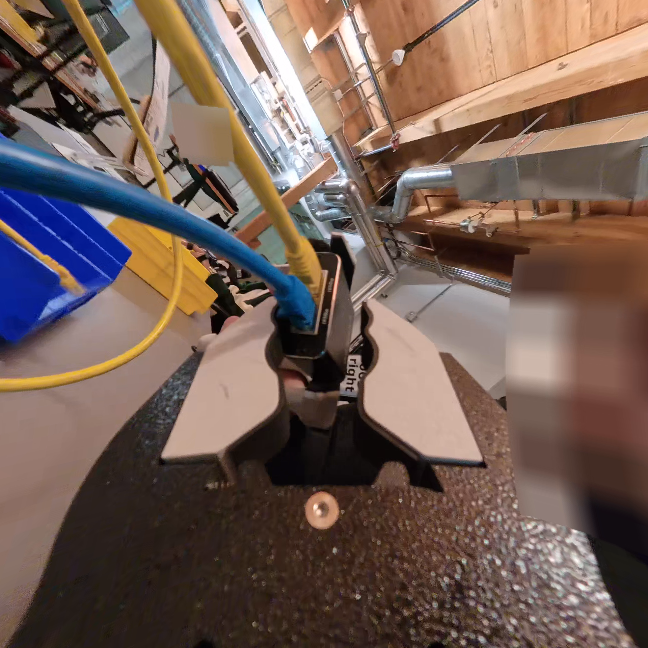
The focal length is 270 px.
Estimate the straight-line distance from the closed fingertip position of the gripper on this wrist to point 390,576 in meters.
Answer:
0.113

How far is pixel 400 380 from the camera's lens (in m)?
0.081

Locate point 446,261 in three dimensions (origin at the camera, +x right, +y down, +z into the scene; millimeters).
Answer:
(1721, -888, 3835)

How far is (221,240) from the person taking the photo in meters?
0.066

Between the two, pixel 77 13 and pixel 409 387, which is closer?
pixel 409 387

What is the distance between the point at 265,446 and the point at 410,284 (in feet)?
14.600

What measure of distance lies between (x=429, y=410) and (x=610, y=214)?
3.383 metres

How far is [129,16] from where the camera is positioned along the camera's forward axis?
15.822 ft

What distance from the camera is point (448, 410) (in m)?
0.072

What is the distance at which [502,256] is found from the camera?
3.259 meters

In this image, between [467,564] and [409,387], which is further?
[409,387]

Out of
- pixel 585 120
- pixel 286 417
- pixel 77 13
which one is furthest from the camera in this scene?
pixel 585 120

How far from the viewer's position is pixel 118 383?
1.148 ft

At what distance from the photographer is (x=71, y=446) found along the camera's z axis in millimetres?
246

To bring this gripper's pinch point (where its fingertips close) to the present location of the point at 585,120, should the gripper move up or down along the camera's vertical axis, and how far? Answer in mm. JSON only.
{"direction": "up", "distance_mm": 1435}

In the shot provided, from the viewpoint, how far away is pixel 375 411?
0.072m

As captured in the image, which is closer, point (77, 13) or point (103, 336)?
point (77, 13)

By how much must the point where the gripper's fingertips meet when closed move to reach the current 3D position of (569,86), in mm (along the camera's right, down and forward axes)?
(1470, -1407, 1482)

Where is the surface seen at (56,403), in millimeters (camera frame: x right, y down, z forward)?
(-259, 77, 263)

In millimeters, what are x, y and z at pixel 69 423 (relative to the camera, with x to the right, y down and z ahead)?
(-243, 95, 259)

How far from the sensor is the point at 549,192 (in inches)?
67.76

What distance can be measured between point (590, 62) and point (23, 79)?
4.140 metres

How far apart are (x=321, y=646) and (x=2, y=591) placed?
0.815ft

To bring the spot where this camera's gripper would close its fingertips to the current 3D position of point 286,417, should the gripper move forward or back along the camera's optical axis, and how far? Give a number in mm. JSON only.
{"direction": "back", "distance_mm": 66}

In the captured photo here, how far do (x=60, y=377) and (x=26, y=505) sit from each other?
92mm

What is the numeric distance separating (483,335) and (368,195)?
2502 mm

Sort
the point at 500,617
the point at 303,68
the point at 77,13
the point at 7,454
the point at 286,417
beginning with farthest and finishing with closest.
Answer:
the point at 303,68 → the point at 7,454 → the point at 77,13 → the point at 286,417 → the point at 500,617
